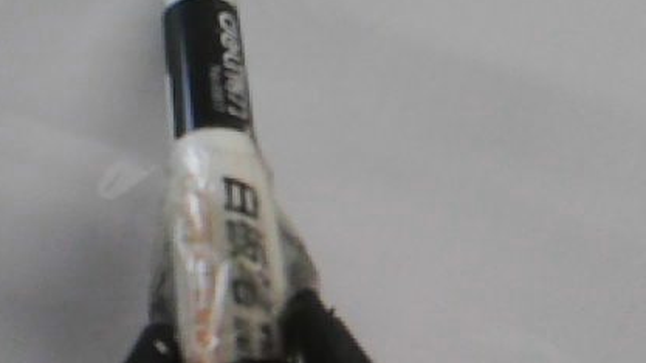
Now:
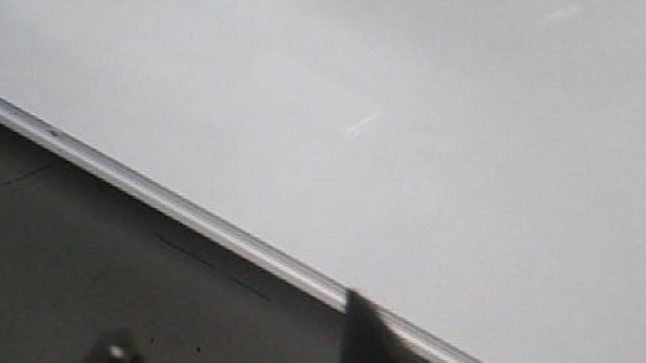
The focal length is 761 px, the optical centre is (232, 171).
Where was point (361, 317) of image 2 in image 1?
on the gripper
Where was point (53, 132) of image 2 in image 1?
out of view
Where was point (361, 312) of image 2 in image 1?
on the gripper
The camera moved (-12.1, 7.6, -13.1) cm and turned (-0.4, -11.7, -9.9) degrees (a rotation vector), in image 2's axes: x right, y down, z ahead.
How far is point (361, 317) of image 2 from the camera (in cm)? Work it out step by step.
Same point in image 1: it moves with the camera, so can't triangulate
Depth ≈ 11.3 cm
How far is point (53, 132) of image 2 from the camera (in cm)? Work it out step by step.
Same point in image 1: out of view, so can't triangulate
Depth ≈ 47.7 cm
